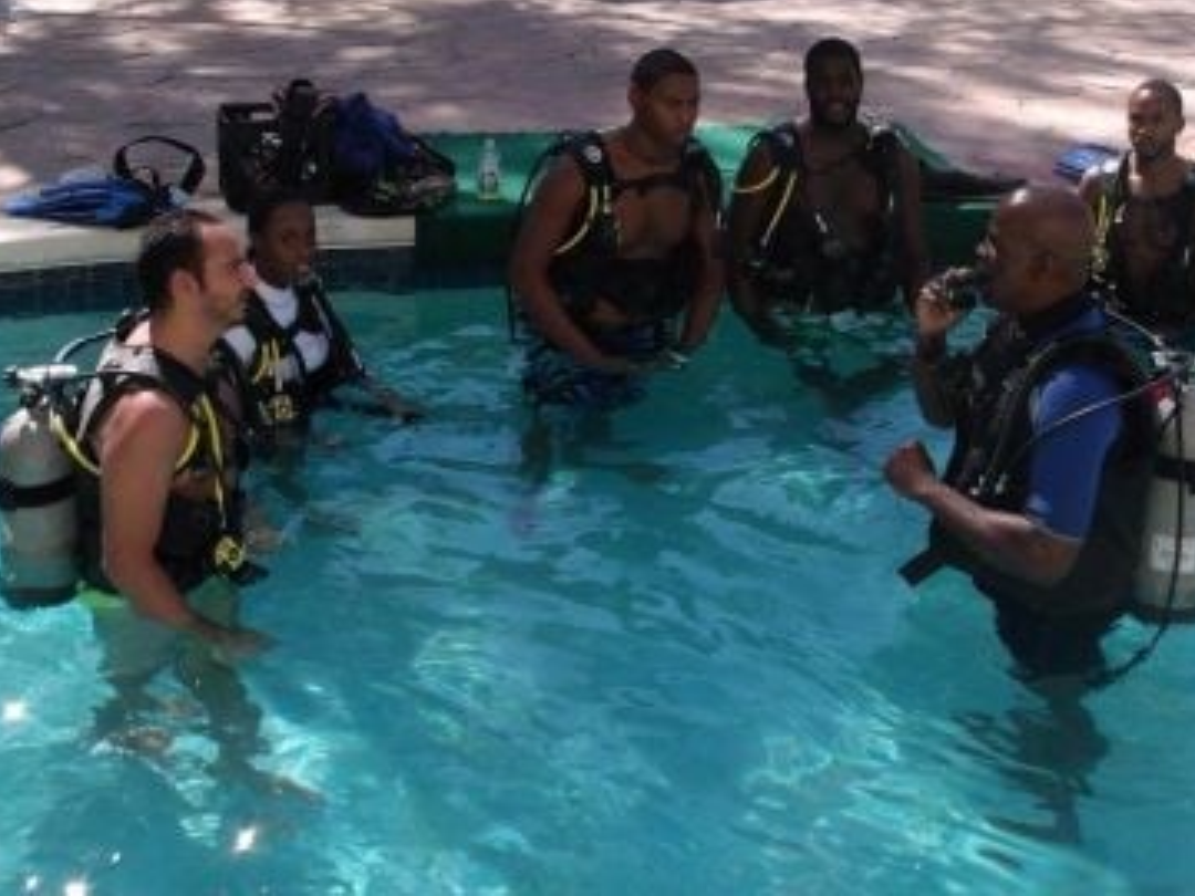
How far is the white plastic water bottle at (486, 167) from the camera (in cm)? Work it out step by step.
Opposite edges: (490, 136), (487, 199)
True size ≈ 24.6 cm
Size in pixels = √((490 − 487)² + (199 − 136)²) = 63 px
Focal length ≈ 1860 px
Depth = focal length × true size / size in pixels = 1860 × 24.6 / 63 = 726.3 cm
